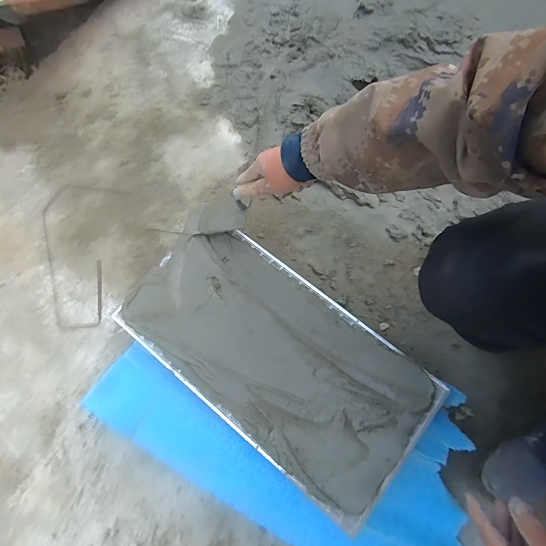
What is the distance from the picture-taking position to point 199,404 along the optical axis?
69.0 centimetres

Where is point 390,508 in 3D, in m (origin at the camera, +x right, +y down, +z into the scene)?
(0.211, 0.422, 0.628)

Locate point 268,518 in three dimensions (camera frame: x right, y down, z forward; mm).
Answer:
(-7, 429, 619)

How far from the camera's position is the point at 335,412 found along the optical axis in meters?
0.63

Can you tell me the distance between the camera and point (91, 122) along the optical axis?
98.3 centimetres

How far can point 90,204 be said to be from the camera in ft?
2.94

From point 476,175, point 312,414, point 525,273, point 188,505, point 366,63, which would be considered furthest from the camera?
point 366,63

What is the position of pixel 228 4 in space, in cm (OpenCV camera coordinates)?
(-13.1, -78.8, 104.8)

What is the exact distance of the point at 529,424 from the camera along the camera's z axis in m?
0.67

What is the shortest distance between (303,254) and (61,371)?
600mm

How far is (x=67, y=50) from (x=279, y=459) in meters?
1.27

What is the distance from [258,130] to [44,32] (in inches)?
34.11

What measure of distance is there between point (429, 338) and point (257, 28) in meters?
0.95

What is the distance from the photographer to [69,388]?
78.4cm

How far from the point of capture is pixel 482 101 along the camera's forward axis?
0.28 meters

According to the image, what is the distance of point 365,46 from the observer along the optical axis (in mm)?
854

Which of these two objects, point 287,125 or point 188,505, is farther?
point 287,125

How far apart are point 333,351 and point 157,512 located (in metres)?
0.48

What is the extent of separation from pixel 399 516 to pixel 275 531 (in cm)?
22.3

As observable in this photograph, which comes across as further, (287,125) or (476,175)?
(287,125)

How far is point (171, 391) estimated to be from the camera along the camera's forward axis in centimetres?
69.2

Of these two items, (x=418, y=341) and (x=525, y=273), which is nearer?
(x=525, y=273)

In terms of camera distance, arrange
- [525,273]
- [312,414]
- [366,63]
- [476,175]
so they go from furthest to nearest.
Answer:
[366,63]
[312,414]
[525,273]
[476,175]
